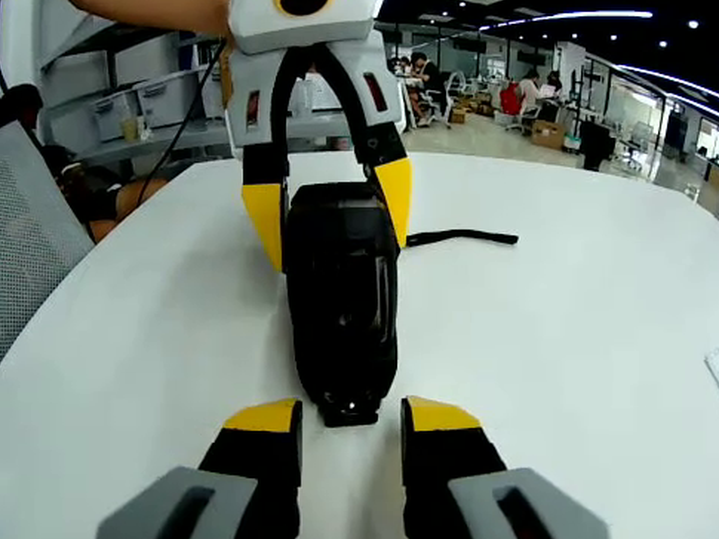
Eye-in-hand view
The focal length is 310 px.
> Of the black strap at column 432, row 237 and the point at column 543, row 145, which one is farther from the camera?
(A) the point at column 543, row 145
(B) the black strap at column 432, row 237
(A) the point at column 543, row 145
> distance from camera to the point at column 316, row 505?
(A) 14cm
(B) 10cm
(B) 10cm
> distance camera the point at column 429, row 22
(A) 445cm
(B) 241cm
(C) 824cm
(A) 445cm
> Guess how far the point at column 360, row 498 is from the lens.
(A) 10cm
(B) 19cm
(A) 10cm
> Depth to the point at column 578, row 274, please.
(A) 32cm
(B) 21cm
(B) 21cm
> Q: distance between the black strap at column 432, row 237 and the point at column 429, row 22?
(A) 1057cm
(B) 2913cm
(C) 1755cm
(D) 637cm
(D) 637cm
